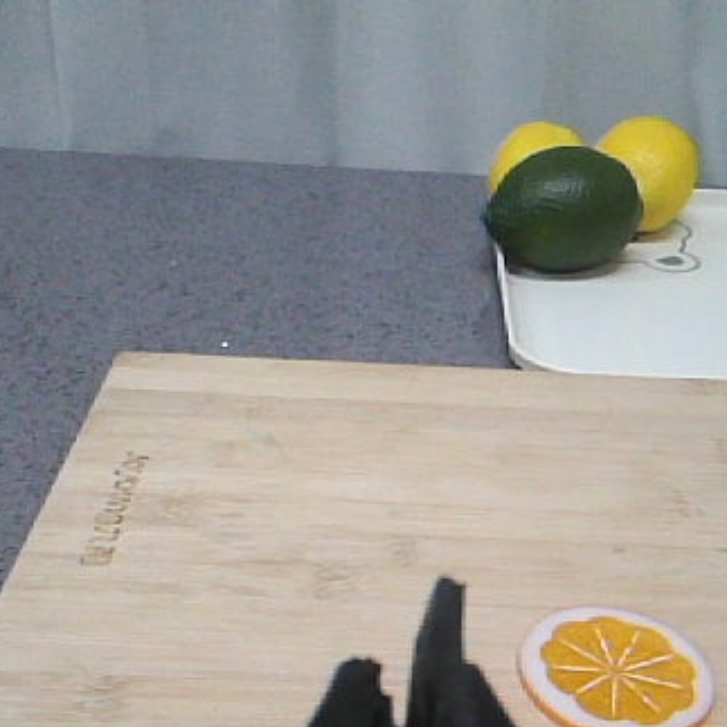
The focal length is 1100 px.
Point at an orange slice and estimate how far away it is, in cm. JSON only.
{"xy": [611, 674], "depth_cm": 33.2}
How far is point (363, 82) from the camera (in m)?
0.74
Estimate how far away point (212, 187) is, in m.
0.72
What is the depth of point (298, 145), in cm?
76.1
